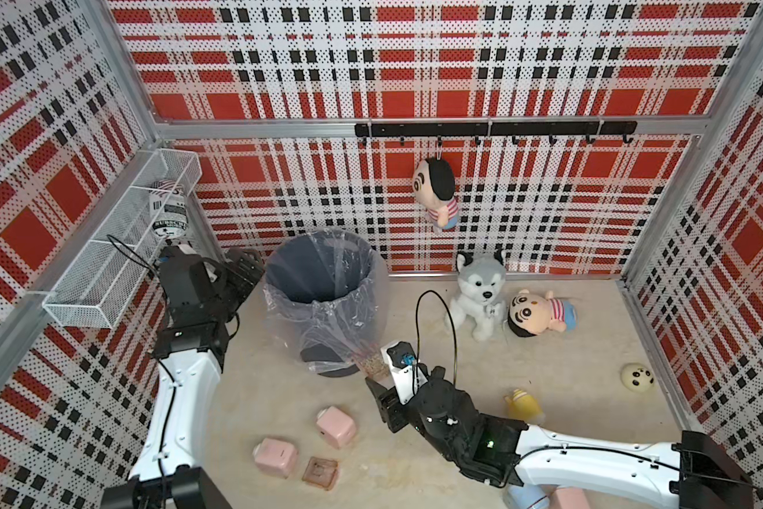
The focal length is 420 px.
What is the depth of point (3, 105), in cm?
59.7
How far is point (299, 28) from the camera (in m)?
0.784
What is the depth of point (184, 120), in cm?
90.3
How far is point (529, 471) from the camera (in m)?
0.524
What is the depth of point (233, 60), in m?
0.823
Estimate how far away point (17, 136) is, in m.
0.616
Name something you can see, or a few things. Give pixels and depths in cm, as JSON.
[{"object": "translucent pink sharpener tray", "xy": [320, 472], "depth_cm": 88.3}, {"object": "pink sharpener near bin", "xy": [335, 426], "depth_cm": 87.3}, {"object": "black white can in basket", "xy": [168, 205], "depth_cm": 79.6}, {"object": "hanging cartoon boy doll", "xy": [434, 182], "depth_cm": 92.6}]
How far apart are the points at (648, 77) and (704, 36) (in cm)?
10.4
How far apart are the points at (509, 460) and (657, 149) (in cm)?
84.9
